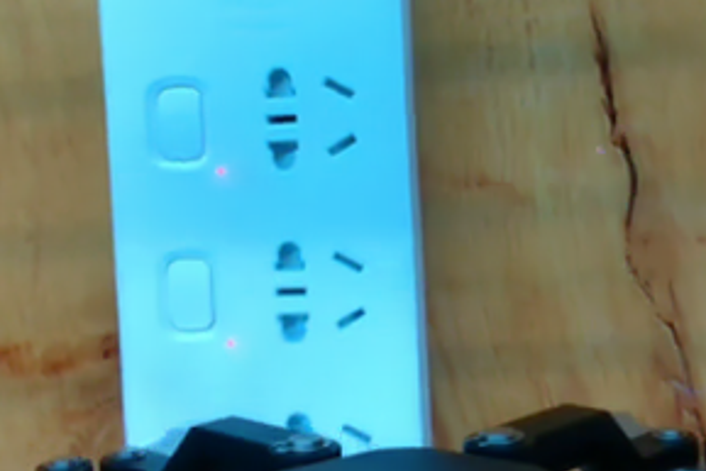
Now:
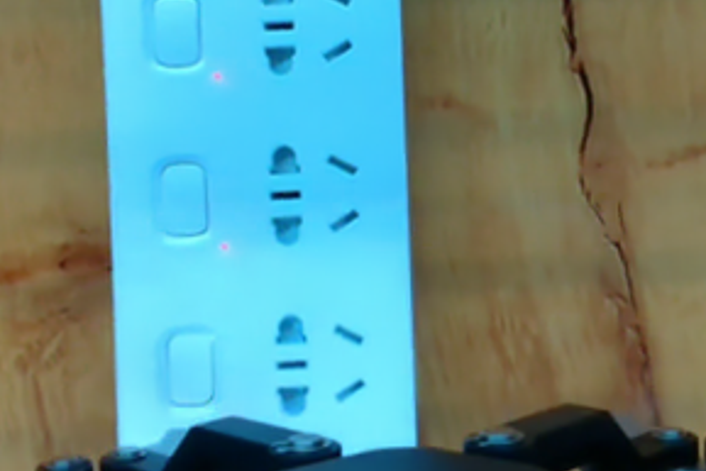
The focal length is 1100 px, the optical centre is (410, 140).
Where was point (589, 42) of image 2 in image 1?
[631, 113]
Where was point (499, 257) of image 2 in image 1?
[543, 339]
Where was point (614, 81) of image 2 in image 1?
[658, 154]
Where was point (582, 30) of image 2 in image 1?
[623, 101]
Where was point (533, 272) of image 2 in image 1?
[579, 354]
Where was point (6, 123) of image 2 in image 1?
[44, 216]
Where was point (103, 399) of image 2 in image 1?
out of view
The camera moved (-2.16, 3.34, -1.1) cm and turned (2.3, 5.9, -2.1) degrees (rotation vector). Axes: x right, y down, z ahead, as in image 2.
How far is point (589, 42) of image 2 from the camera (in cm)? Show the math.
In image 1: (631, 113)
Lens distortion: small
Without the rotation = (631, 113) rotated by (-2.3, -5.9, 2.1) degrees = (515, 163)
Shift in y = 163 - 42 = 121 px
Pixels from centre = 163 - 140 = 23 px
Depth = (focal length * move down - pixels from centre * move ahead) / shift = (1100 * 3.34 - 23 * (-1.1)) / 121 = (3674 - (-25.3)) / 121 = 3699.3 / 121 = 30.6 cm
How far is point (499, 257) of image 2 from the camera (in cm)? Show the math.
In image 1: (543, 339)
Lens distortion: small
Without the rotation = (543, 339) rotated by (-2.3, -5.9, 2.1) degrees = (422, 386)
Shift in y = 386 - 257 = 129 px
Pixels from centre = 386 - 140 = 246 px
Depth = (focal length * move down - pixels from centre * move ahead) / shift = (1100 * 3.34 - 246 * (-1.1)) / 129 = (3674 - (-270.6)) / 129 = 3944.6 / 129 = 30.6 cm
